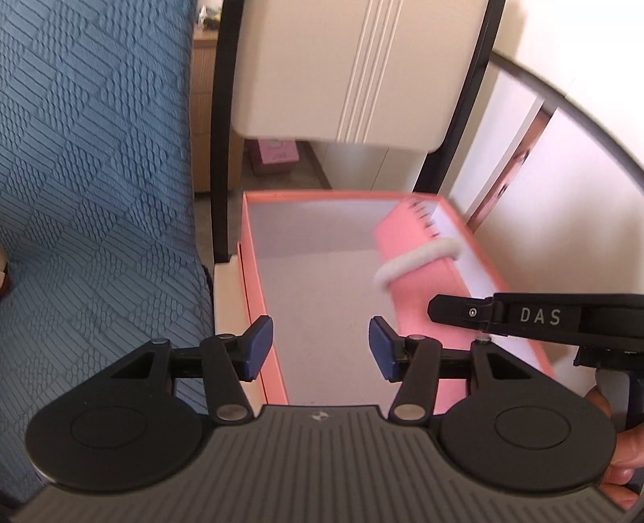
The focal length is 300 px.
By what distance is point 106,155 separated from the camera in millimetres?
291

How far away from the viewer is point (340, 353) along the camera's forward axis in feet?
1.176

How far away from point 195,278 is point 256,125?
22.5 centimetres

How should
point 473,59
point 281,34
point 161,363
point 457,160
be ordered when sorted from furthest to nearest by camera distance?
point 457,160 → point 473,59 → point 281,34 → point 161,363

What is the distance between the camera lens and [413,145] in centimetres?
39.3

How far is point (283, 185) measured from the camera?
4.127 feet

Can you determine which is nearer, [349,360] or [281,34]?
[281,34]

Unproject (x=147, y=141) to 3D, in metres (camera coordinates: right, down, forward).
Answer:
(-0.209, -0.133, 0.302)

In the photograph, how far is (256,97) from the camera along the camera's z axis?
0.963ft

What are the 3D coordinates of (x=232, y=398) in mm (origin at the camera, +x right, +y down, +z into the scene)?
(-21, 35, 63)

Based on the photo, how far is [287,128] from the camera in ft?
1.087

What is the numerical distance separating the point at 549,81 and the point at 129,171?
1.891 ft

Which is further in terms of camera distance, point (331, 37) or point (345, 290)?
point (345, 290)

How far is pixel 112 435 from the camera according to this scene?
4.2 cm

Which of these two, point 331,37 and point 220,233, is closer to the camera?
point 331,37

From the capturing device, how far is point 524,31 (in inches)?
10.50

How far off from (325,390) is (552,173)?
0.420m

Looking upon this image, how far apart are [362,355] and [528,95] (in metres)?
0.435

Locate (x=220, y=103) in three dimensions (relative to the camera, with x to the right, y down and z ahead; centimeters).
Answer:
(-11.2, -16.5, 29.3)

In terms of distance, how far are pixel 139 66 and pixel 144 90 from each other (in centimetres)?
3.1

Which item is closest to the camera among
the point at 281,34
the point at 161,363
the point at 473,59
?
the point at 161,363

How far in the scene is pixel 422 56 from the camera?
296mm

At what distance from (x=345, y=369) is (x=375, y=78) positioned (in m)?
0.353
